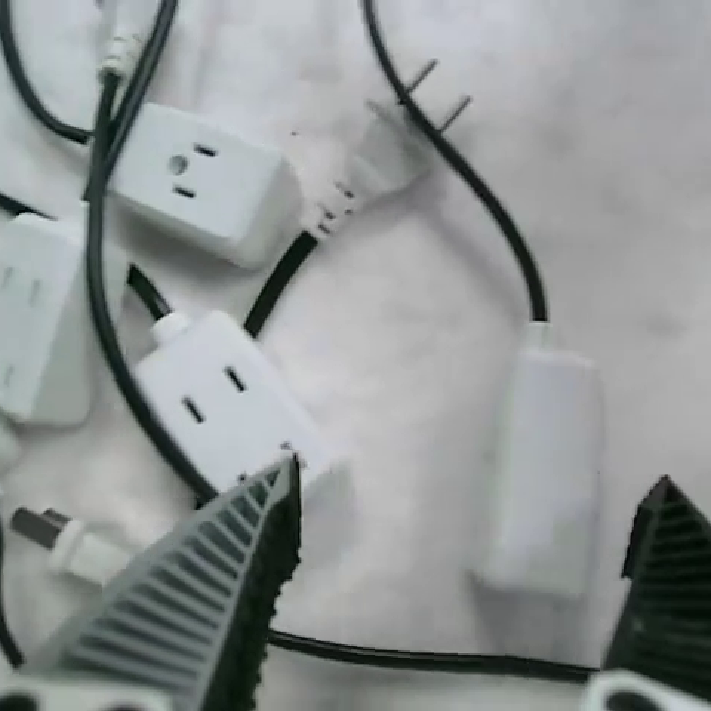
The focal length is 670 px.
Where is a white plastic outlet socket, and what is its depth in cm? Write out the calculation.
Position in the image: (228, 400)
Opposite edges: (179, 446), (280, 376)
Size in pixels = √((280 − 179)² + (446 − 376)²) = 123 px
Actual size ≈ 2.8 cm
Distance = focal length × actual size / size in pixels = 670 × 2.8 / 123 = 15.3 cm
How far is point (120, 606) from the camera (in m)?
0.092
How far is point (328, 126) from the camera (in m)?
0.170
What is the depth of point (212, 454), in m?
0.154
